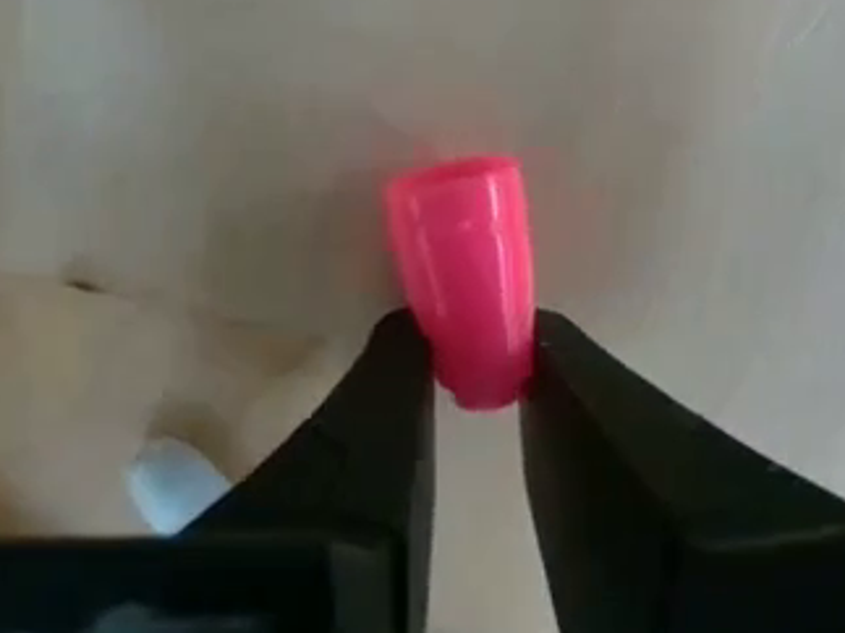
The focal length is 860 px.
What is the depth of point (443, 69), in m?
0.101
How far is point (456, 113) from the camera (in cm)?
10.3
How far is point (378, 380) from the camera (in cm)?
8.5
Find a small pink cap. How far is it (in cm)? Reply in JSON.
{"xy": [456, 205], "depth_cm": 9.7}
